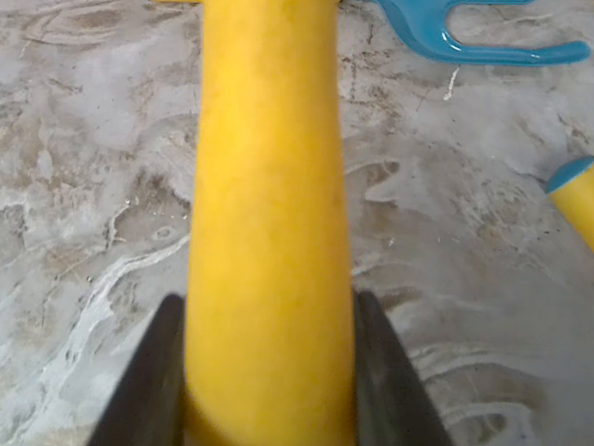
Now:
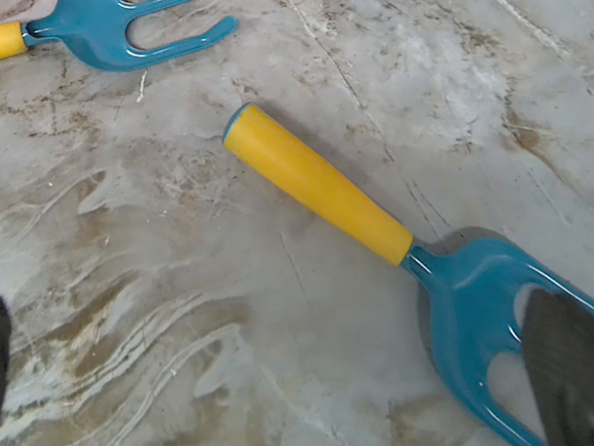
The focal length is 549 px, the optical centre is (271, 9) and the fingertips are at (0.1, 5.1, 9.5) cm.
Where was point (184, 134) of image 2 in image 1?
[493, 157]
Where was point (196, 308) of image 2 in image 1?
[481, 365]
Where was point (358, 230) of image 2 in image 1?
out of view
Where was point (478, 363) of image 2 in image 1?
out of view
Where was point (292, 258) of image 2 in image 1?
out of view
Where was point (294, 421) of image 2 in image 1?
out of view
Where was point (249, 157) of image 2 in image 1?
[585, 225]
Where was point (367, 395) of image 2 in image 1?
out of view
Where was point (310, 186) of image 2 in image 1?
out of view
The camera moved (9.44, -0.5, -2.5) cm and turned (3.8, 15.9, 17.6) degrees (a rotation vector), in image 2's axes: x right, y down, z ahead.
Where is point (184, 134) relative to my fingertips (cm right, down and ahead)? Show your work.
Same point in image 1: (493, 157)
Lens distortion: small
With the camera's turn undone = (493, 157) rotated by (-3.8, -15.9, -17.6) degrees = (371, 136)
Parallax in x = 371 - 184 = 187 px
Pixels from centre = 371 - 271 = 100 px
Depth = (focal length * move right - pixels from centre * move ahead) / parallax = (549 * 9.44 - 100 * (-2.5)) / 187 = (5182.56 - (-250)) / 187 = 5432.56 / 187 = 29.1 cm
Right of the camera ≈ -4.6 cm
Down from the camera ≈ 6.1 cm
From the fingertips = (right, down, depth) - fingertips = (-4.6, 6.1, 29.1) - (0.1, 5.1, 9.5) = (-4.7, 1.0, 19.6) cm
Is that point where the fingertips would close? no
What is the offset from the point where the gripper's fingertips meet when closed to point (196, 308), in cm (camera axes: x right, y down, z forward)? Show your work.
Same point in image 1: (481, 365)
Lens distortion: small
With the camera's turn undone = (481, 365) rotated by (-3.8, -15.9, -17.6) degrees = (422, 329)
Parallax in x = 422 - 196 = 226 px
Pixels from centre = 422 - 271 = 151 px
Depth = (focal length * move right - pixels from centre * move ahead) / parallax = (549 * 9.44 - 151 * (-2.5)) / 226 = (5182.56 - (-377.5)) / 226 = 5560.06 / 226 = 24.6 cm
Right of the camera ≈ -3.3 cm
Down from the camera ≈ 12.5 cm
From the fingertips = (right, down, depth) - fingertips = (-3.3, 12.5, 24.6) - (0.1, 5.1, 9.5) = (-3.4, 7.4, 15.1) cm
Is that point where the fingertips would close? no
